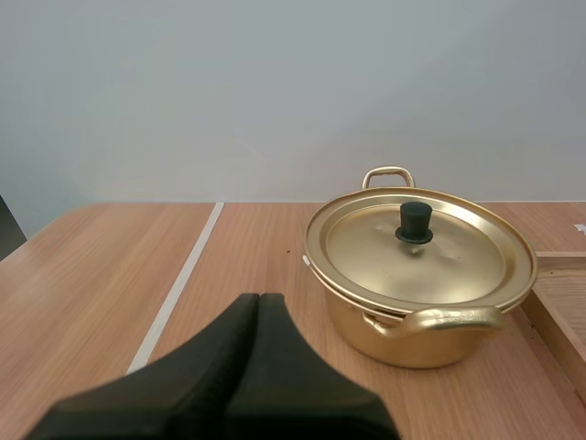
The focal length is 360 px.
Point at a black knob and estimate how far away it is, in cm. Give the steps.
Position in the image: (414, 223)
Edges: (413, 202), (413, 244)
Size in pixels = 244 - 202 = 42 px
Physical size: about 3.2 cm
Distance = focal length * physical size / size in pixels = 360 * 3.2 / 42 = 27.4 cm
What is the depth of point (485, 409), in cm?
23.2
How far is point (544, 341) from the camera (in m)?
0.276
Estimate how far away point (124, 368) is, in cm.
26.7
